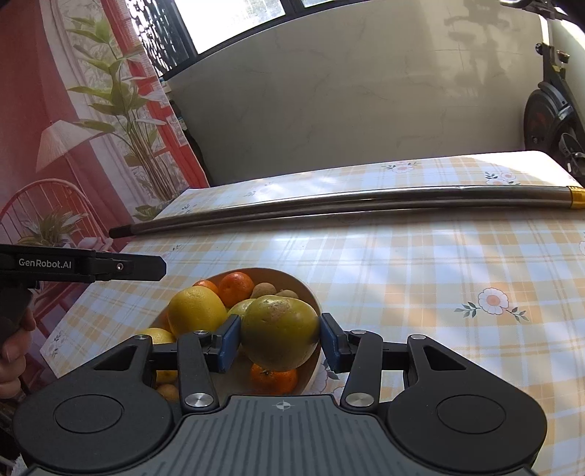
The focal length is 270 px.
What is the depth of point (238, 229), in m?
0.439
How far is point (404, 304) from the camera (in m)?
0.224
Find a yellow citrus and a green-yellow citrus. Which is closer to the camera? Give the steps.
Yellow citrus: at (196, 311), depth ≈ 22.2 cm
Green-yellow citrus: at (280, 331), depth ≈ 12.3 cm
Compare the depths: 12.3 < 22.2
Closer to the camera: green-yellow citrus
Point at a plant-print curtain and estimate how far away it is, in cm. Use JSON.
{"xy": [91, 147], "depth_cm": 73.8}
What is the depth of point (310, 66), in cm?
116.6
